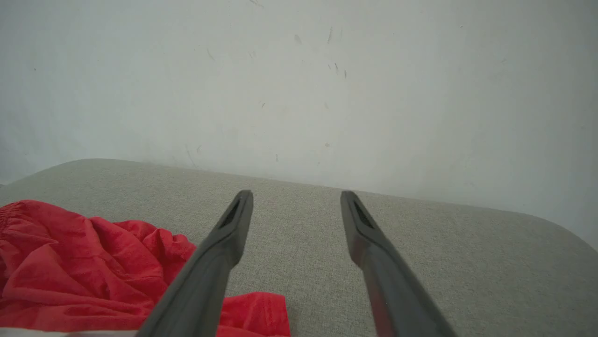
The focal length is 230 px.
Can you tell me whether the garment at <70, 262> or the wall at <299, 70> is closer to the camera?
That would be the garment.
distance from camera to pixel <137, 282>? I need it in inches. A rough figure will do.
Estimated at 8 in.
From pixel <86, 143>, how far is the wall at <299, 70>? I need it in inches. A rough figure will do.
Close to 31 in.
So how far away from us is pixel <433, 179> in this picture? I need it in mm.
About 514 mm.
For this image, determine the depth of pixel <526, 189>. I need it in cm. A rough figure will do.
About 47 cm from the camera.
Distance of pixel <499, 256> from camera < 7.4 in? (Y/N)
N
